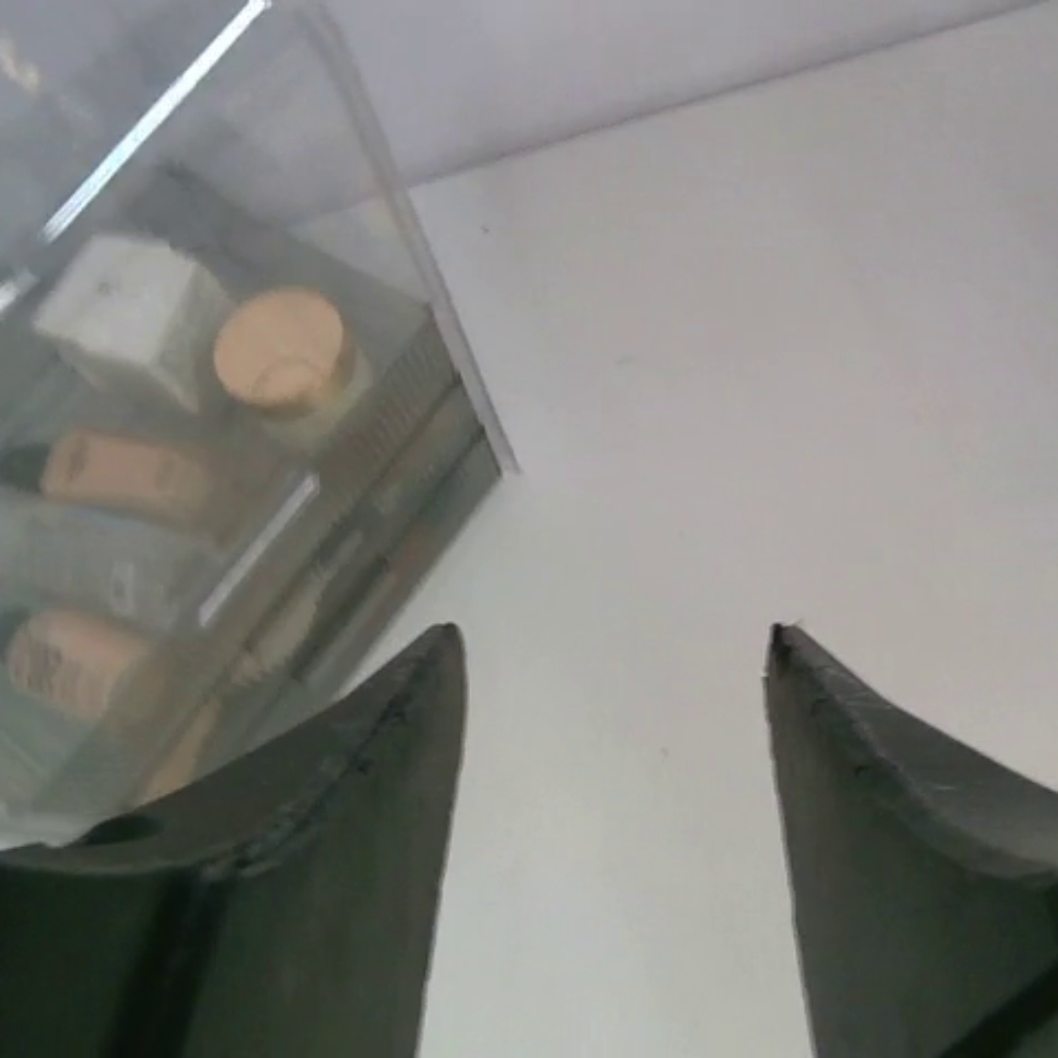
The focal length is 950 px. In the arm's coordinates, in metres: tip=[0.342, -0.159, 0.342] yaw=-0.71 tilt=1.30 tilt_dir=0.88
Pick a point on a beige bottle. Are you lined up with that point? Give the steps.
Beige bottle: pixel (292, 364)
Going straight down, the gripper lands at: (683, 847)
Offset right in the picture: about -0.149 m
Offset up in the picture: about 0.176 m
Picture right, in the arm's axes = (cos(yaw), sin(yaw)) = (cos(-0.71), sin(-0.71)) = (0.758, -0.652)
Picture up, in the arm's axes = (-sin(yaw), cos(yaw)) = (0.652, 0.758)
Move = offset right * picture right + offset up * picture up = -0.149 * (0.758, -0.652) + 0.176 * (0.652, 0.758) = (0.002, 0.231) m
New position = tip + move = (0.342, -0.159) + (0.002, 0.231) = (0.344, 0.072) m
Distance to move = sqrt(0.002^2 + 0.231^2) = 0.231 m
Lined up (within 0.02 m)? 0.231 >= 0.02, so no
